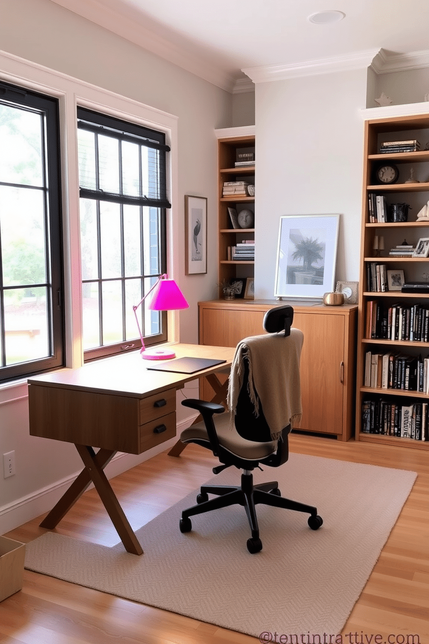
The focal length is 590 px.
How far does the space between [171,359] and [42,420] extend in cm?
85

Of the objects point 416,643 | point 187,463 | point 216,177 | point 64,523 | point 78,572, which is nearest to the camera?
point 416,643

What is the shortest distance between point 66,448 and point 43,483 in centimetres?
23

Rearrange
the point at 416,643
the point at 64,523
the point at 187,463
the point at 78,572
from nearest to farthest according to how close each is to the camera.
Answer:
the point at 416,643 < the point at 78,572 < the point at 64,523 < the point at 187,463

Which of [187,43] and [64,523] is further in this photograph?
[187,43]

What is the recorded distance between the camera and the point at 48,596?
234 centimetres

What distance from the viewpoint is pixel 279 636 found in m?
2.09

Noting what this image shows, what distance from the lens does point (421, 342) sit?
4059 millimetres

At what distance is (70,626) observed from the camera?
2.15 meters

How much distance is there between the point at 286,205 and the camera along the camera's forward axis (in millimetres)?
4559

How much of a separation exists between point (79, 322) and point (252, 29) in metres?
2.10

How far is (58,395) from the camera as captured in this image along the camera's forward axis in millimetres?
2699

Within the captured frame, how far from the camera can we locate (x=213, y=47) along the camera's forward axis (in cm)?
400

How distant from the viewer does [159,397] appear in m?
2.69

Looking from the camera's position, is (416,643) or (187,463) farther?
(187,463)

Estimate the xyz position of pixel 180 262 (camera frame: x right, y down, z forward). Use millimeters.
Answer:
(-250, -435, 4305)

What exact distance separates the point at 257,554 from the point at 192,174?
9.08 ft

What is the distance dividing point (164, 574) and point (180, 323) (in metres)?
2.16

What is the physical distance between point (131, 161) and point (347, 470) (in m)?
2.35

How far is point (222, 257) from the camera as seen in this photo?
16.0ft

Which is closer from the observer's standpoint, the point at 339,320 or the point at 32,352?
the point at 32,352

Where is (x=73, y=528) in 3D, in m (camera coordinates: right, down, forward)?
(-0.69, 1.01, 2.89)

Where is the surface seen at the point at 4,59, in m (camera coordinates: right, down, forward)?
(-0.96, -1.20, 2.70)
